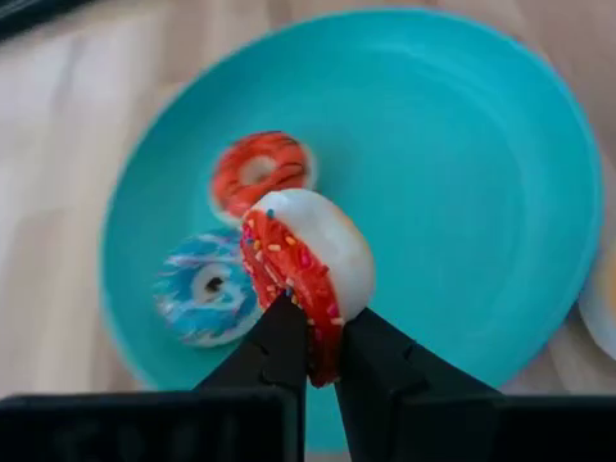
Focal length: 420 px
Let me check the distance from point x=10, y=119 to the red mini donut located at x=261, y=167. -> 31.5 cm
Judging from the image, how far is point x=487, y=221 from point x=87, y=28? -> 43.6 cm
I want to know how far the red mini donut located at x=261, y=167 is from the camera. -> 19.5 cm
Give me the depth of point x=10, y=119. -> 36.8 cm
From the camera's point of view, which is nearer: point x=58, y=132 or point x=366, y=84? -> point x=366, y=84
